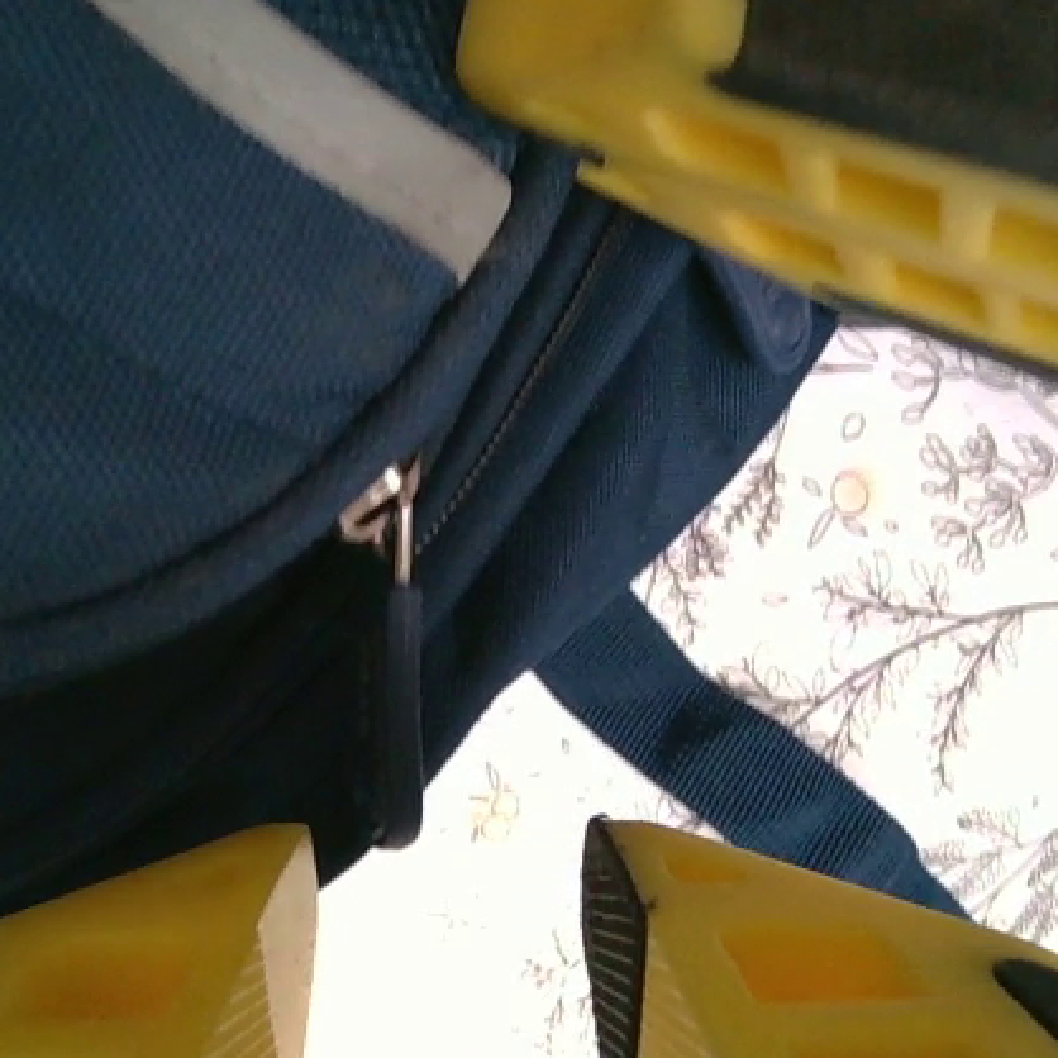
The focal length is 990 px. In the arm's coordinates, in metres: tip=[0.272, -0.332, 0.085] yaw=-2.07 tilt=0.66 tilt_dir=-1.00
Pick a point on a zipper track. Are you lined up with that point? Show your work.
Zipper track: at (618, 231)
Going straight down, the gripper lands at: (307, 768)
Gap right in the picture ≈ 0.021 m
Gap up in the picture ≈ 0.065 m
Picture right, in the arm's axes = (cos(yaw), sin(yaw)) = (cos(-2.07), sin(-2.07)) = (-0.479, -0.878)
Picture up, in the arm's axes = (-sin(yaw), cos(yaw)) = (0.878, -0.479)
Move = gap right × picture right + gap up × picture up = 0.021 × (-0.479, -0.878) + 0.065 × (0.878, -0.479) = (0.047, -0.050) m
Target = tip + move = (0.272, -0.332) + (0.047, -0.050) = (0.319, -0.382) m
Distance to move = √(0.047² + (-0.050)²) = 0.069 m
Lined up (within 0.02 m)? 0.069 ≥ 0.02, so no
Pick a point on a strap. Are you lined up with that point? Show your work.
Strap: at (623, 679)
Going straight down, the gripper lands at: (307, 768)
Gap right in the picture ≈ 0.057 m
Gap up in the picture ≈ 0.013 m
Picture right, in the arm's axes = (cos(yaw), sin(yaw)) = (cos(-2.07), sin(-2.07)) = (-0.479, -0.878)
Picture up, in the arm's axes = (-sin(yaw), cos(yaw)) = (0.878, -0.479)
Move = gap right × picture right + gap up × picture up = 0.057 × (-0.479, -0.878) + 0.013 × (0.878, -0.479) = (-0.016, -0.056) m
Target = tip + move = (0.272, -0.332) + (-0.016, -0.056) = (0.256, -0.388) m
Distance to move = √((-0.016)² + (-0.056)²) = 0.058 m
Lined up (within 0.02 m)? 0.058 ≥ 0.02, so no
